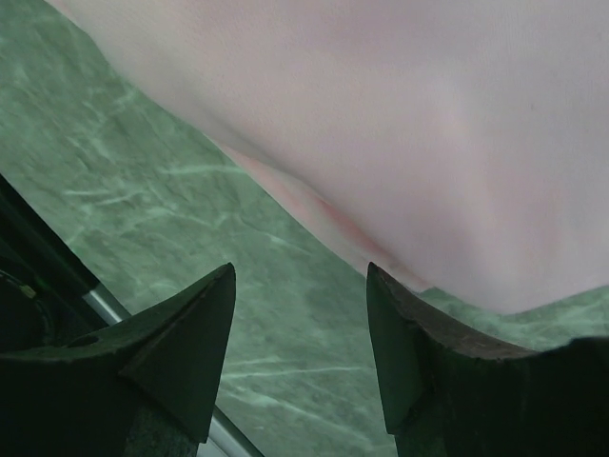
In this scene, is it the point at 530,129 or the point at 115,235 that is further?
the point at 115,235

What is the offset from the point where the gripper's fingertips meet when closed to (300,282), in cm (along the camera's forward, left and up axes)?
(5.1, 0.1, -1.1)

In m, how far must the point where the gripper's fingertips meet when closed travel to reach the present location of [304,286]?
0.05

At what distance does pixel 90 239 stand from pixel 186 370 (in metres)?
0.14

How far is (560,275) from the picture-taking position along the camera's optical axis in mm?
181

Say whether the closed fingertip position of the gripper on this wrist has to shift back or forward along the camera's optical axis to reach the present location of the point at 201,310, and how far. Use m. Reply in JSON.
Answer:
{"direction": "back", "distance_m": 0.045}

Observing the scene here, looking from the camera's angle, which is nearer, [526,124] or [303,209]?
[526,124]

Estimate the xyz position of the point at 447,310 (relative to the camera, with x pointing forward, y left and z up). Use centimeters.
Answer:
(20.1, -7.3, -4.5)

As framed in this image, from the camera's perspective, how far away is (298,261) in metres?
0.19

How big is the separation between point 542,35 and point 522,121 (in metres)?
0.03

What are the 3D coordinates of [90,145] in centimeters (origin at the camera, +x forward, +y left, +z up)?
(17.2, 10.2, 3.8)

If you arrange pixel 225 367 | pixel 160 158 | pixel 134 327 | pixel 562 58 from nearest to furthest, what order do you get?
pixel 134 327 → pixel 562 58 → pixel 160 158 → pixel 225 367

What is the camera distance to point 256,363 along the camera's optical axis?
23.8cm

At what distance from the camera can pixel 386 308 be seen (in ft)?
0.34

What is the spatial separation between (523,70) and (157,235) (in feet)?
0.59

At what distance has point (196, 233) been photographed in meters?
0.19

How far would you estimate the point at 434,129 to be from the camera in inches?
6.04

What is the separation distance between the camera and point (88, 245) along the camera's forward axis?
202 mm

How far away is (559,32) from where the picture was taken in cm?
13.2

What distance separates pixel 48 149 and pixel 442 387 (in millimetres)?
196

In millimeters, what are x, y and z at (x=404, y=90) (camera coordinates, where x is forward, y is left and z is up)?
(146, -36, 53)

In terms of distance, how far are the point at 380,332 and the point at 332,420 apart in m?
0.18

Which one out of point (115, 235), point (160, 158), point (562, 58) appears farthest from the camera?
point (115, 235)

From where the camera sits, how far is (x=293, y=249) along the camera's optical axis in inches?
7.49

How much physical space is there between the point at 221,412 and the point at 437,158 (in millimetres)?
234

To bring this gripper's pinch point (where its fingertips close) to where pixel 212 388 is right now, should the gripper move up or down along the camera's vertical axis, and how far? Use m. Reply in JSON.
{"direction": "down", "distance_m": 0.032}
